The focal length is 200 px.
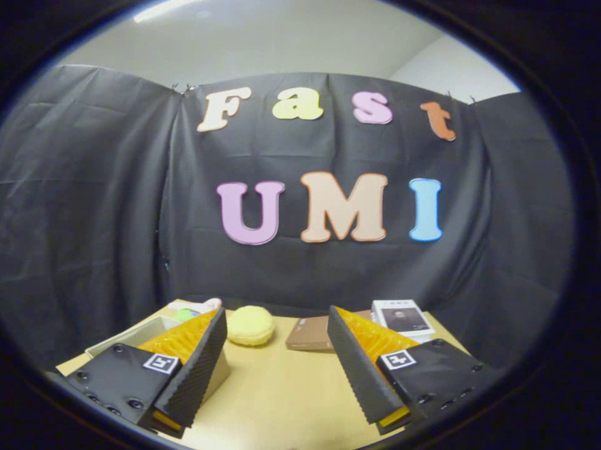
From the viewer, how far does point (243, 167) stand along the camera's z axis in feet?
2.918

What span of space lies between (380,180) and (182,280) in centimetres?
109.2

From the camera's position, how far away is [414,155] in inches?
30.89

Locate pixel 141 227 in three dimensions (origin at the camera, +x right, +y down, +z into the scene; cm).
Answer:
(-76.4, 0.3, 77.5)

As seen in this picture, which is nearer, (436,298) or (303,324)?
(303,324)

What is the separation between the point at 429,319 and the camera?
627 mm

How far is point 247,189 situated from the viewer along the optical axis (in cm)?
88.4

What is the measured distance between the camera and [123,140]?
2.091 ft

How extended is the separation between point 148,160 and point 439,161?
144.4 cm

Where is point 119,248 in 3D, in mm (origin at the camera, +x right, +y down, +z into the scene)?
(-821, 114, 660)

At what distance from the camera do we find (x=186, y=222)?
0.912 metres

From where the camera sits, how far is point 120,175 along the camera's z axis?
25.88 inches

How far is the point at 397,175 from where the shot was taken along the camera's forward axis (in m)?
0.796

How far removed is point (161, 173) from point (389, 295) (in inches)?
51.66

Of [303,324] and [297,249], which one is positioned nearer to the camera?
[303,324]

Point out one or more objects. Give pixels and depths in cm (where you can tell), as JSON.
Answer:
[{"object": "flat brown box", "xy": [308, 335], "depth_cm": 52.6}, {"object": "light wooden table", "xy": [275, 387]}]

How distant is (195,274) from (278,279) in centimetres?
43.1
